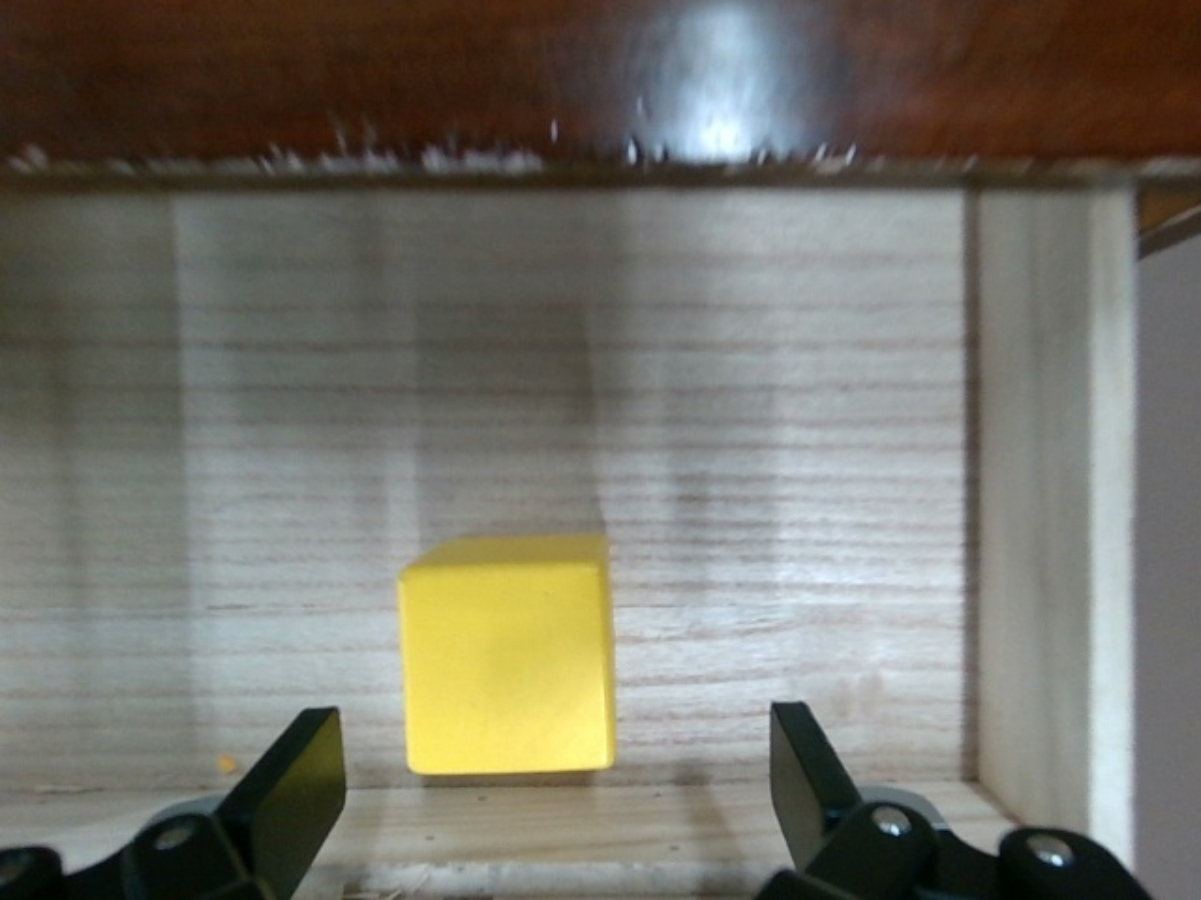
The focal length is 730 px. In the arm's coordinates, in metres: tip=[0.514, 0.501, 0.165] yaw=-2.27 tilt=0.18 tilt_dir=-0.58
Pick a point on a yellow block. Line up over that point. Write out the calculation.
Yellow block: at (507, 617)
Spot straight below the gripper: (557, 714)
Error right in the image ≈ -0.012 m
Error up in the image ≈ 0.022 m
Image right, in the arm's axes = (cos(yaw), sin(yaw)) = (cos(-2.27), sin(-2.27)) = (-0.644, -0.765)
Image up, in the arm's axes = (-sin(yaw), cos(yaw)) = (0.765, -0.644)
Move = error right × image right + error up × image up = -0.012 × (-0.644, -0.765) + 0.022 × (0.765, -0.644) = (0.025, -0.005) m
Target = tip + move = (0.514, 0.501) + (0.025, -0.005) = (0.539, 0.496) m
Length of the move = √(0.025² + (-0.005)²) = 0.025 m
Lined up already (within 0.02 m)? 0.025 ≥ 0.02, so no
